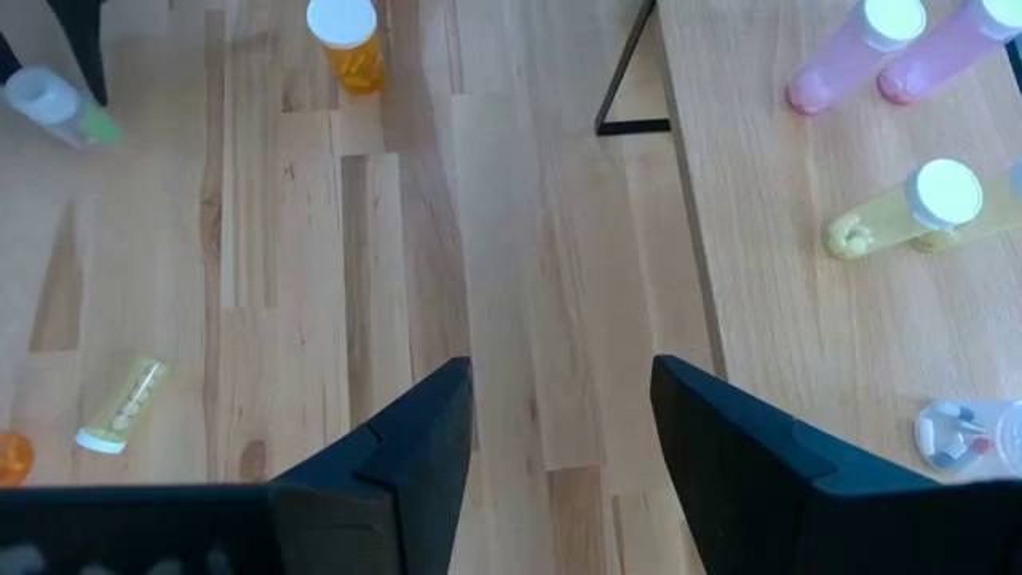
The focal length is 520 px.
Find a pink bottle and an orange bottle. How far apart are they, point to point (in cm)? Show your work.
Pink bottle: at (885, 24), depth: about 21.1 cm
Orange bottle: at (336, 31), depth: about 34.9 cm
Difference across the image: about 28.4 cm
Depth difference = 34.9 - 21.1 = 13.8 cm
Straight-line distance = sqrt(difference across the image^2 + depth difference^2) = sqrt(28.4^2 + 13.8^2) = 31.6 cm
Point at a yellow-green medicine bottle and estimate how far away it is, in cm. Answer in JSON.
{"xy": [934, 202], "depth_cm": 19.5}
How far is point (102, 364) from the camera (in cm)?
35.3
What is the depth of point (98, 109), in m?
0.347
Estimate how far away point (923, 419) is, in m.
0.214
